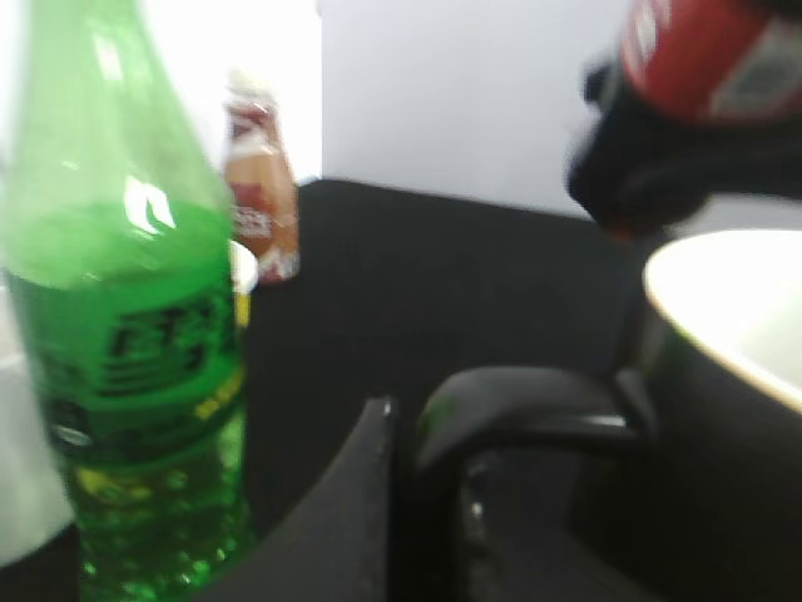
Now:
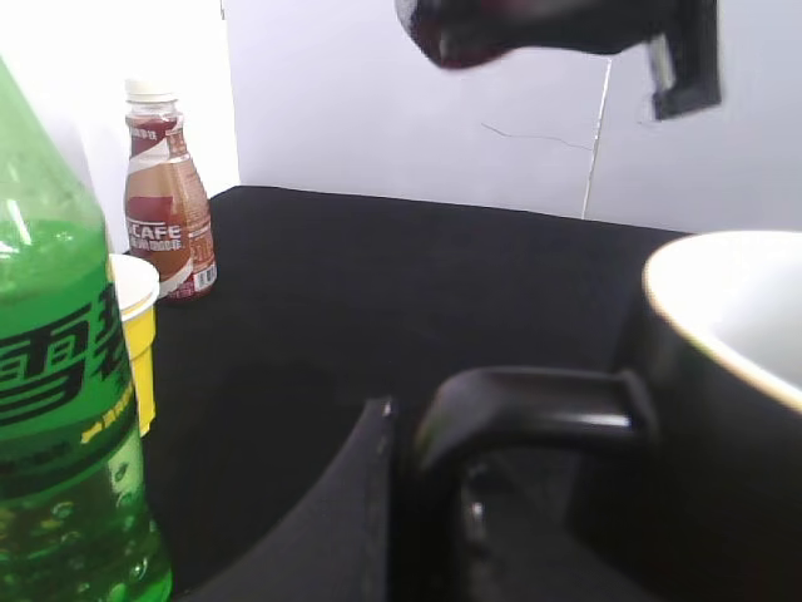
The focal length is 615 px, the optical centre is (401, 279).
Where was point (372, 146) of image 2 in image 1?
[454, 144]
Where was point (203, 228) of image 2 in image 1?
[289, 218]
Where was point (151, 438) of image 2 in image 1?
hidden
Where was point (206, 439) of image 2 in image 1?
[288, 423]
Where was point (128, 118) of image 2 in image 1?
[227, 105]
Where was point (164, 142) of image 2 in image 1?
[260, 131]
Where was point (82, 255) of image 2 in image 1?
[210, 238]
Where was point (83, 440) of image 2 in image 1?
[197, 415]
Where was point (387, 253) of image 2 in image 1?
[465, 253]
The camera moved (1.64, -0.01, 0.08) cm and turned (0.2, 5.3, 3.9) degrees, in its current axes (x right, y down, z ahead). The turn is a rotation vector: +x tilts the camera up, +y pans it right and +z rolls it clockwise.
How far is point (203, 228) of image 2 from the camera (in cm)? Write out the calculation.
Match in image 1: (289, 218)
Lens distortion: small
Without the rotation = (289, 218) rotated by (-0.2, -5.3, -3.9) degrees = (225, 229)
Shift in x = 225 − 203 = 22 px
Pixels from centre = 225 − 401 = -176 px
Depth = (focal length × move right − pixels from centre × move ahead) ÷ shift = (615 × 1.64 − (-176) × 0.08) ÷ 22 = (1008.6 − (-14.08)) ÷ 22 = 1022.68 ÷ 22 = 46.5 cm
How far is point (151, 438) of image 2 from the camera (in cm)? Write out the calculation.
Match in image 1: hidden, so can't triangulate
Depth by eye ≈ 32.0 cm
